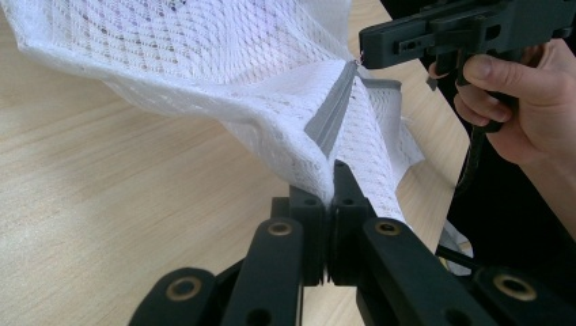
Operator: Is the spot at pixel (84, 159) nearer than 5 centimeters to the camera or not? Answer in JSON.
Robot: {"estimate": false}
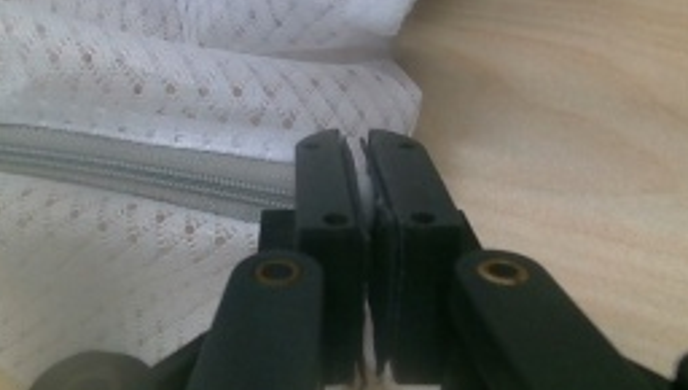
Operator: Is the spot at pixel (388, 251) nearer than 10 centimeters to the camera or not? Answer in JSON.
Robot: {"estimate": true}
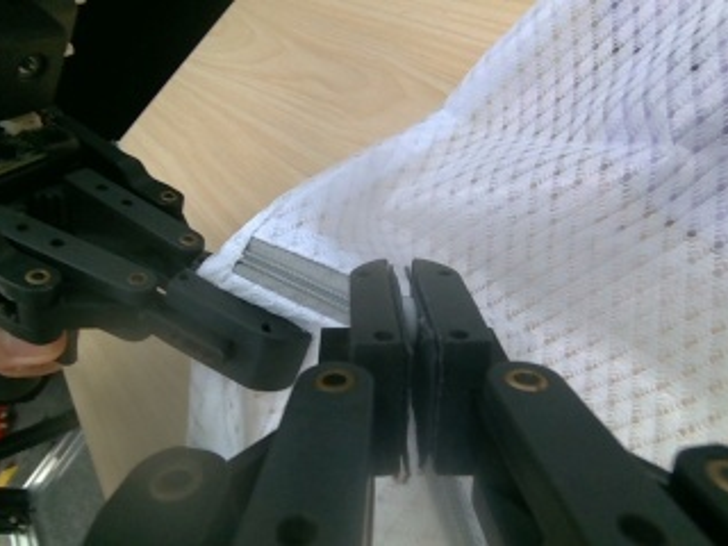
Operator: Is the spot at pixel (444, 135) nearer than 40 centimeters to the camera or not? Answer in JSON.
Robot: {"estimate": true}
